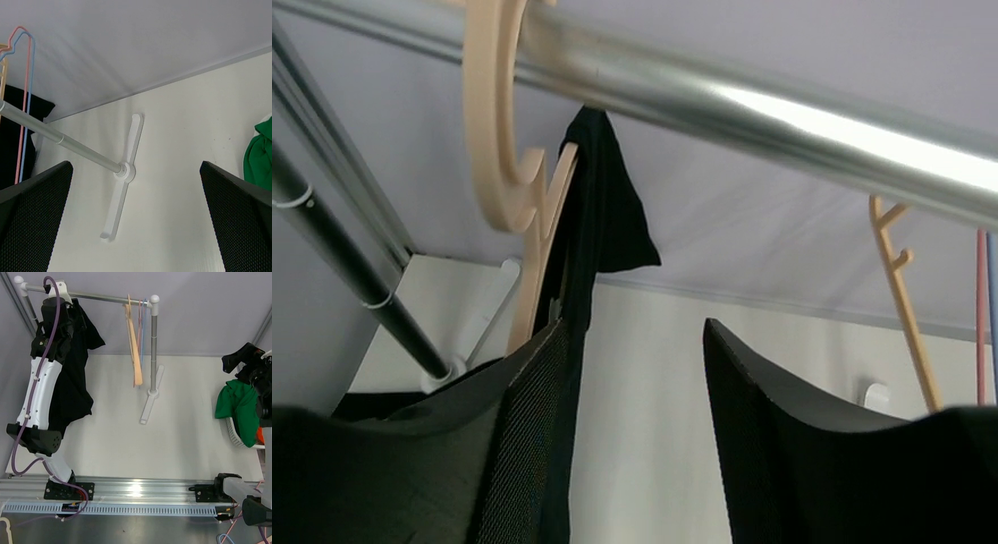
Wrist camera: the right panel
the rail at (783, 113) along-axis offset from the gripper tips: 0.8 cm.
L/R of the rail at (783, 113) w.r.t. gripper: Right.
